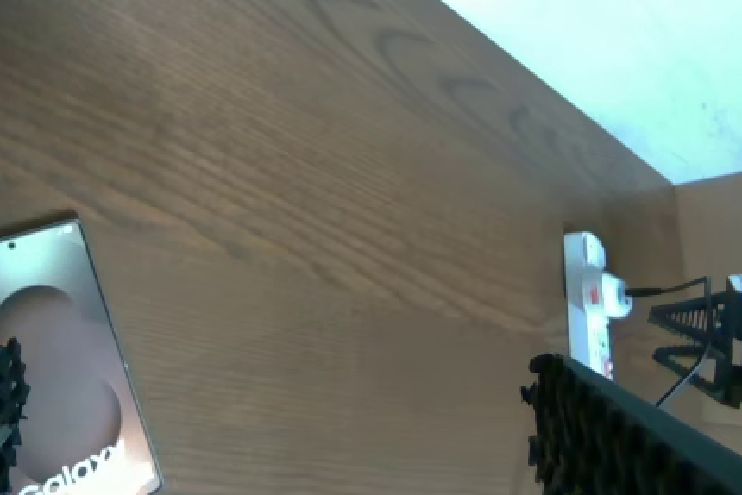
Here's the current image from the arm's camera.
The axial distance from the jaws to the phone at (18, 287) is 177 millimeters.
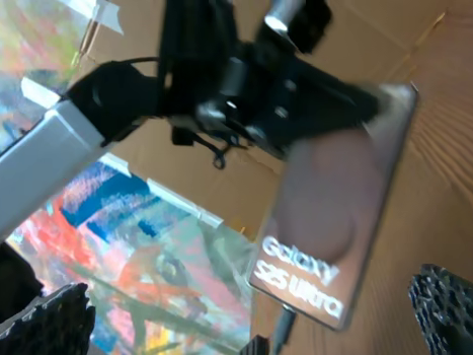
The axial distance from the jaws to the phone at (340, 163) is 130 millimeters.
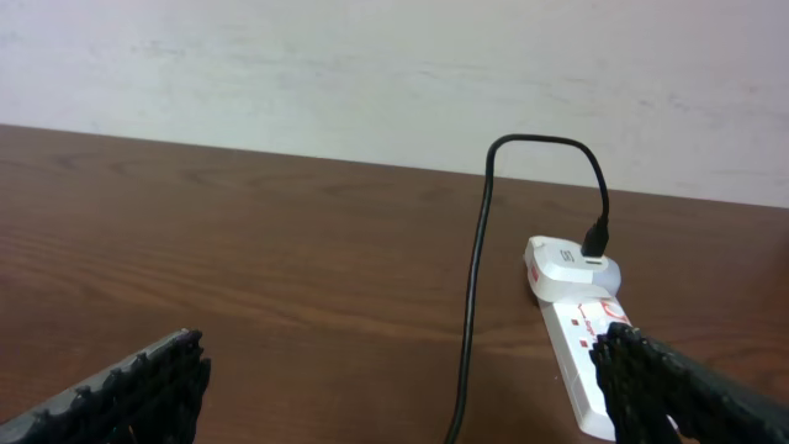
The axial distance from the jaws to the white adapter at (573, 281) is 200 millimeters.
